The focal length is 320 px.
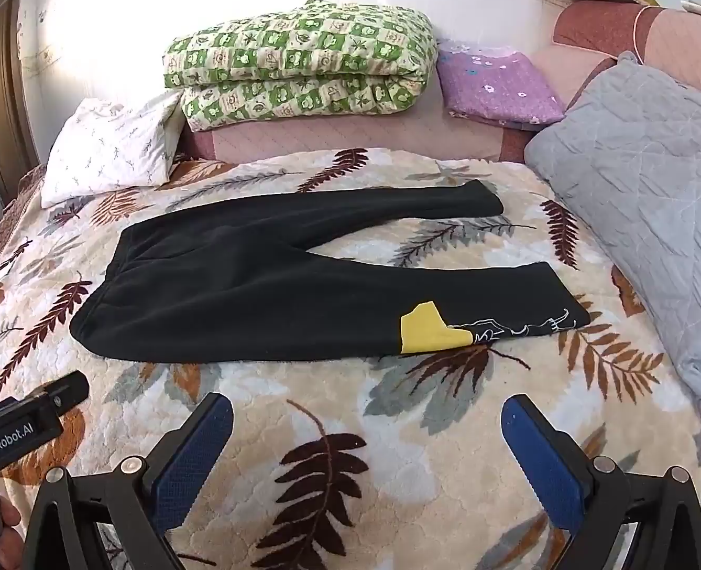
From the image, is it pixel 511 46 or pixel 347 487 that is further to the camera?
pixel 511 46

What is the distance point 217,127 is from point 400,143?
376mm

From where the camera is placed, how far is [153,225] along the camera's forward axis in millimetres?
395

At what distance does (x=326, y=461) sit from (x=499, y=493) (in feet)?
0.39

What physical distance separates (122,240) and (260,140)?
1.163 ft

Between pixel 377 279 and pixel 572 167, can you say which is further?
pixel 572 167

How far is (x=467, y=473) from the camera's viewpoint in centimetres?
17.6

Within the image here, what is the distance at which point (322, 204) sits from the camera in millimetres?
430

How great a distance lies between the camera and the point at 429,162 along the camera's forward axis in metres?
0.58

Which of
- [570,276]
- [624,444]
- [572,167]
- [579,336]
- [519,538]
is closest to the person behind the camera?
[519,538]

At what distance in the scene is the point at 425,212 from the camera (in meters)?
0.42

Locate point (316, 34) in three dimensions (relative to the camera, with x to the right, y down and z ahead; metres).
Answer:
(-0.061, -0.409, 0.409)

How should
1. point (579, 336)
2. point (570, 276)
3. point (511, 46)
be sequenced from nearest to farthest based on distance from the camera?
point (579, 336), point (570, 276), point (511, 46)

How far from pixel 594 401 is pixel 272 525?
26.4 centimetres

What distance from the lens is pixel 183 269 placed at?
0.33 metres

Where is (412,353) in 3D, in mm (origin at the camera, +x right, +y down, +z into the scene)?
(51, 57, 260)

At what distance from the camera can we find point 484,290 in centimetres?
30.7

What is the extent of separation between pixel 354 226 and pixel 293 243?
0.08 m

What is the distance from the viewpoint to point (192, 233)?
0.39 metres

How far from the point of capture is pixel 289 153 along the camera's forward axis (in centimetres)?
62.2

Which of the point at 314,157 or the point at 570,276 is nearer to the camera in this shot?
the point at 570,276

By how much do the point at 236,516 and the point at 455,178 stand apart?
57.5 cm

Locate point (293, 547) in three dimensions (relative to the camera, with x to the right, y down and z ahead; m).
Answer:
(-0.037, 0.158, 0.146)
